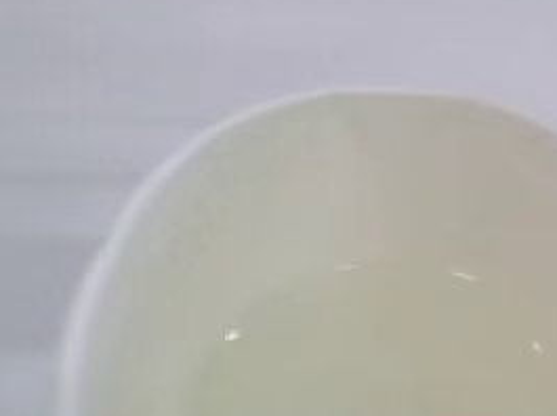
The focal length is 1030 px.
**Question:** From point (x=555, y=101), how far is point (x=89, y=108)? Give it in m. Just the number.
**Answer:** 0.198

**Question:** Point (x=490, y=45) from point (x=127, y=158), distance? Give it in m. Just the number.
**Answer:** 0.183

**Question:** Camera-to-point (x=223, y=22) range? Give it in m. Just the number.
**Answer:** 0.513

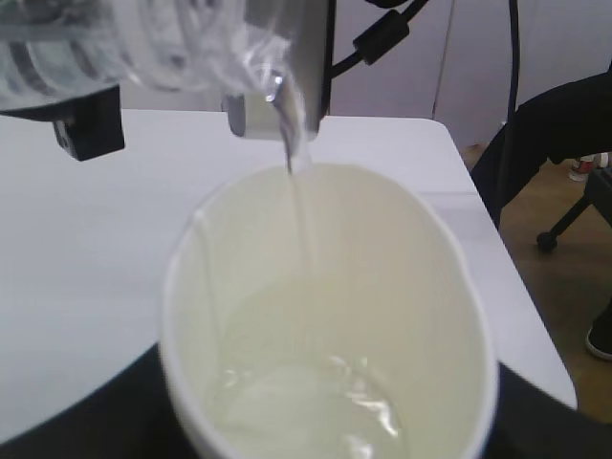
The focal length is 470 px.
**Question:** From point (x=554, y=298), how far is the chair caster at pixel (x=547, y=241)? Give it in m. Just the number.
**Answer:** 0.197

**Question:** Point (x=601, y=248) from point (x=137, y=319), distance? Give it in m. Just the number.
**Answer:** 1.403

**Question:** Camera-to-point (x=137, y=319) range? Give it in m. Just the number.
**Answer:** 0.289

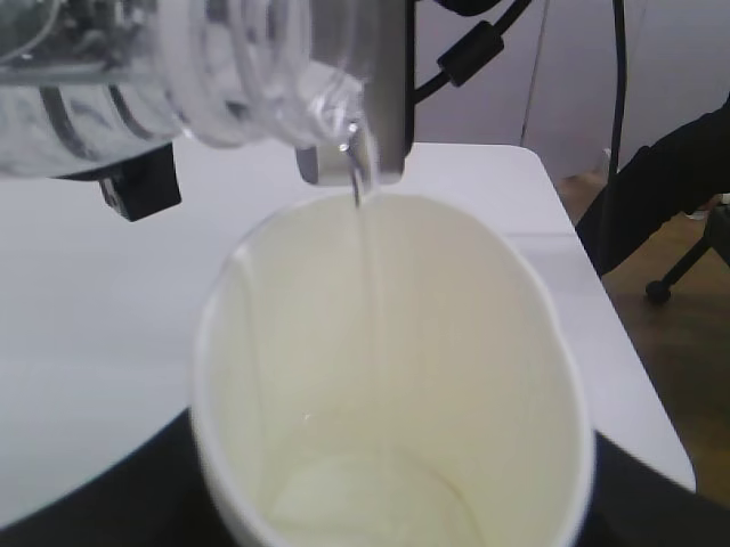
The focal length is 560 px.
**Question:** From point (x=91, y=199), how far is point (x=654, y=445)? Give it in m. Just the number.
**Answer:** 0.421

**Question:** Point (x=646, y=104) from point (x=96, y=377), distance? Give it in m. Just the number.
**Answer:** 1.740

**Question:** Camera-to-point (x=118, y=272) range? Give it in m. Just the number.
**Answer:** 0.371

